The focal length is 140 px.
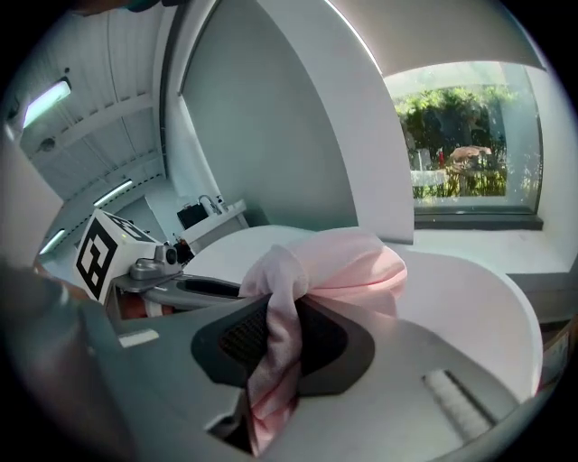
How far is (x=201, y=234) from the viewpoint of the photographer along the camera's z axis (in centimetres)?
82.5

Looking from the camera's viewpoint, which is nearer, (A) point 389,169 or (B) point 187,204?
(A) point 389,169

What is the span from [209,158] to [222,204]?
2.623 ft

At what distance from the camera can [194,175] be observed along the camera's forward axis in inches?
59.95

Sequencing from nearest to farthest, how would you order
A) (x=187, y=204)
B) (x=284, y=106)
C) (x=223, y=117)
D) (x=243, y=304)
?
(x=243, y=304), (x=284, y=106), (x=223, y=117), (x=187, y=204)

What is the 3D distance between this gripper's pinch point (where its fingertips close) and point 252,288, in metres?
0.024

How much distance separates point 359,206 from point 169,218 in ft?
18.305

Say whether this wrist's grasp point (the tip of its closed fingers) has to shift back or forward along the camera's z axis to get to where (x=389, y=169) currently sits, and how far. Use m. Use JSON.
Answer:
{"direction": "forward", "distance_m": 0.234}

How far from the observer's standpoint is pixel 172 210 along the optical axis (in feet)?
12.964

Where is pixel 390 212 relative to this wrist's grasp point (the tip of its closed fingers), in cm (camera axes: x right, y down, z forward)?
(36.6, -11.0, 29.5)

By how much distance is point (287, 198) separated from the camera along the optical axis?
0.919m

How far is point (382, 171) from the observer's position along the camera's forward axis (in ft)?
1.178

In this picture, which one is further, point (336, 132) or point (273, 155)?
point (273, 155)

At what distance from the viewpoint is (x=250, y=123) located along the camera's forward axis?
75.8 centimetres

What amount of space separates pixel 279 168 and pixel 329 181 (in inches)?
13.34

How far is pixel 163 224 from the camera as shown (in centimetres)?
379.9

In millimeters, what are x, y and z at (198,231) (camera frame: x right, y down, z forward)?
(-579, 16, 808)

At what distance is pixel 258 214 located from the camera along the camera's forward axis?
1.268 metres

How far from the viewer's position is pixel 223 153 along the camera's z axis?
1.136 meters

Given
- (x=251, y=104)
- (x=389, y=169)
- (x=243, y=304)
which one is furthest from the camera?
(x=251, y=104)

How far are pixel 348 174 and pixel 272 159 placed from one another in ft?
1.813

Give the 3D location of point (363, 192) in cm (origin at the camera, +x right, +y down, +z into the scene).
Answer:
(27.1, -12.8, 43.5)

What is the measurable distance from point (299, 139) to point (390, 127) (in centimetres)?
46.3

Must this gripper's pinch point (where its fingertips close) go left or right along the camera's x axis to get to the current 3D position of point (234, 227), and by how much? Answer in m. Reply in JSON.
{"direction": "left", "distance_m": 0.405}

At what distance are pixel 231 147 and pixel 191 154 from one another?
0.789 meters

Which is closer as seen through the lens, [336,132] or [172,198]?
[336,132]

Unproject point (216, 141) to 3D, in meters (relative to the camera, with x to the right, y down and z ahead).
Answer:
(-0.681, -0.857, 1.110)
